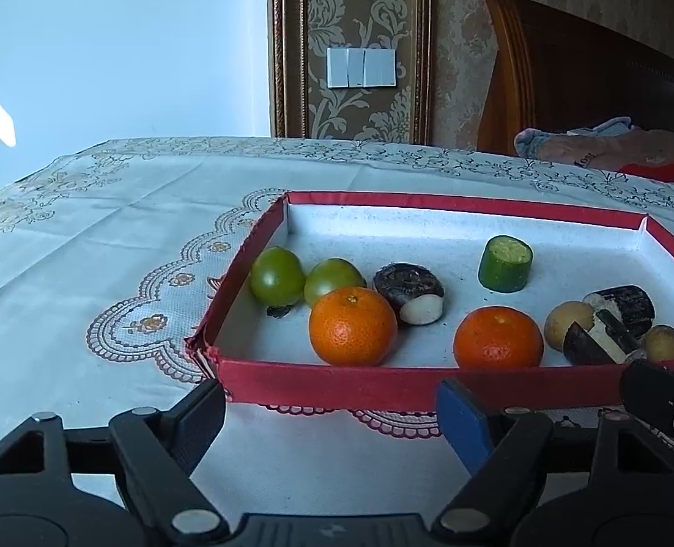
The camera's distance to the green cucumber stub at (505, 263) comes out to 27.2cm.
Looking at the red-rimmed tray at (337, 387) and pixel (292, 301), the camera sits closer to the red-rimmed tray at (337, 387).
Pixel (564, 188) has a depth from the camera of 49.5cm.
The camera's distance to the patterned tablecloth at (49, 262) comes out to 32.2cm.
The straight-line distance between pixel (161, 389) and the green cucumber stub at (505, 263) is 21.1cm.
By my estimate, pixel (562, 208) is 33.8cm from the camera.
